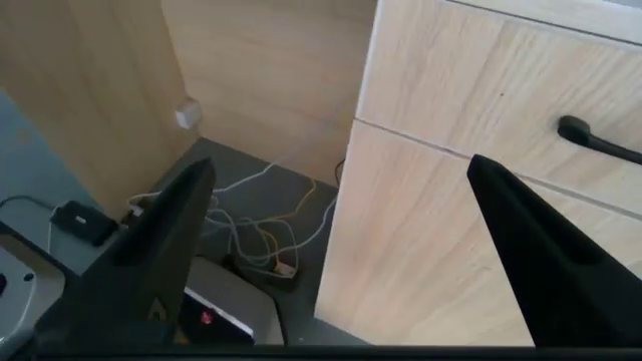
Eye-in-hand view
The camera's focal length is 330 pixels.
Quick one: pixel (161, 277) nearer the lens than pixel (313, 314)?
Yep

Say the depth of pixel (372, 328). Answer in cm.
85.8 centimeters

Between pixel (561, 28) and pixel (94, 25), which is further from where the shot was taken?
Pixel (94, 25)

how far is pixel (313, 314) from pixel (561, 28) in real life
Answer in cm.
96.0 centimeters

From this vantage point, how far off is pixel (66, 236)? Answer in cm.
111.5 centimeters

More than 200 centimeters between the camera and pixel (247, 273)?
Nope

